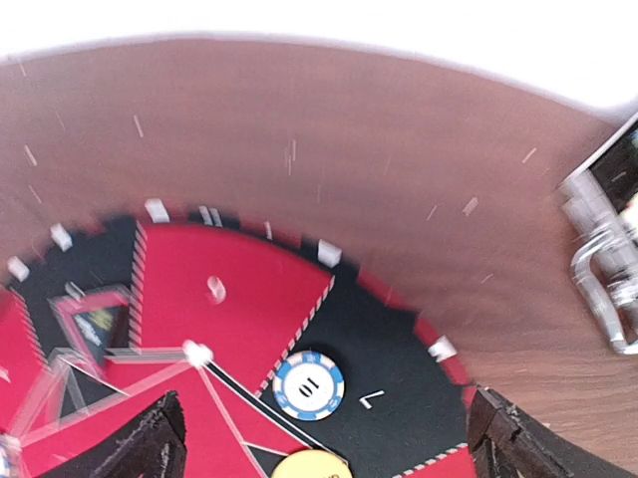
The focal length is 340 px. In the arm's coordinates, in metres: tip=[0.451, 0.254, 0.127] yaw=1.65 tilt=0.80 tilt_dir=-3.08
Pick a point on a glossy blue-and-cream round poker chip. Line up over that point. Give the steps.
Glossy blue-and-cream round poker chip: pixel (309, 385)
Spot straight below the gripper: (328, 393)
Error right in the picture: about -0.011 m
Error up in the picture: about 0.005 m
Picture right, in the arm's axes = (cos(yaw), sin(yaw)) = (cos(1.65), sin(1.65)) = (-0.079, 0.997)
Picture up, in the arm's axes = (-sin(yaw), cos(yaw)) = (-0.997, -0.079)
Move = error right * picture right + error up * picture up = -0.011 * (-0.079, 0.997) + 0.005 * (-0.997, -0.079) = (-0.004, -0.011) m
Target = tip + move = (0.451, 0.254) + (-0.004, -0.011) = (0.447, 0.243) m
Distance to move = sqrt((-0.004)^2 + (-0.011)^2) = 0.012 m
Lined up to begin with (within 0.02 m)? 0.012 < 0.02, so yes
